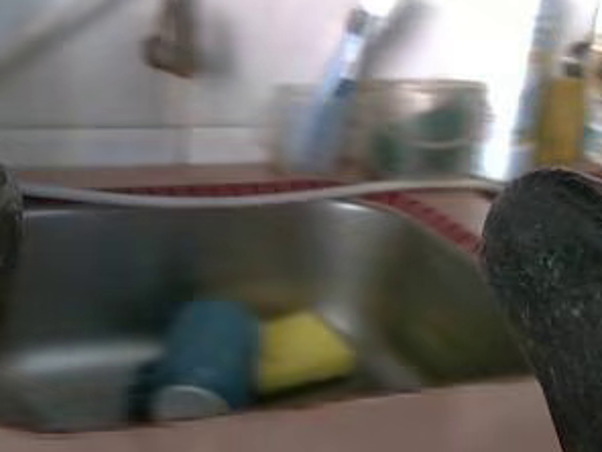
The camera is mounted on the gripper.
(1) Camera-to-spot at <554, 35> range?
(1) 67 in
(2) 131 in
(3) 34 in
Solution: 3
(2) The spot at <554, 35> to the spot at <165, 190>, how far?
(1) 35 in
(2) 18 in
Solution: 2
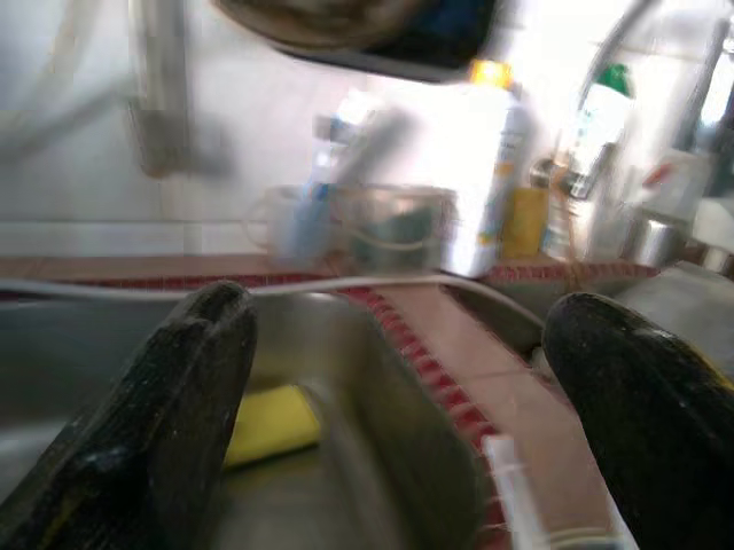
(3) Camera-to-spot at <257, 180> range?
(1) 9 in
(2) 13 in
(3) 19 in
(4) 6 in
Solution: 3
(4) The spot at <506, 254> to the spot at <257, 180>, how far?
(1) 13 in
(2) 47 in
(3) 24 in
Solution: 1
